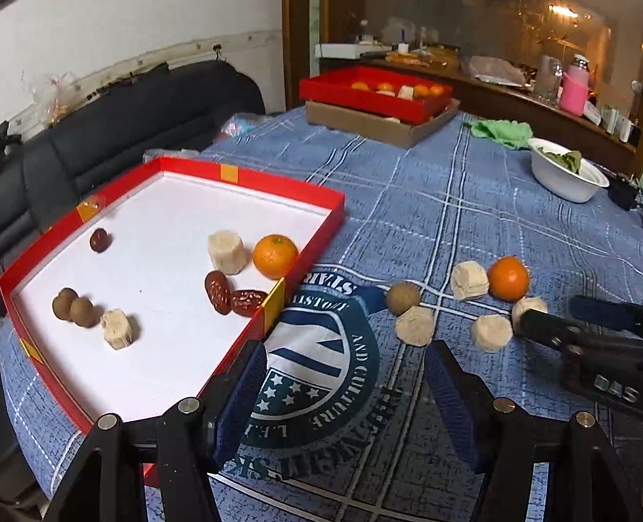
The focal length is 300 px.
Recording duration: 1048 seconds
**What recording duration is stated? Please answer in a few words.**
1048 seconds

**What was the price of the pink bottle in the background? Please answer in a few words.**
The photo cannot show that.

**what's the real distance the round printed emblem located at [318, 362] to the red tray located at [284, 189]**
7.0 in

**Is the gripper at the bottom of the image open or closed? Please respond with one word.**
Open

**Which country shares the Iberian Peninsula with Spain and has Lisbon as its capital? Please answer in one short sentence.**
The country is Portugal.

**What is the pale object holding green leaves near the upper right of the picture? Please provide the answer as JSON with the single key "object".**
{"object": "white bowl"}

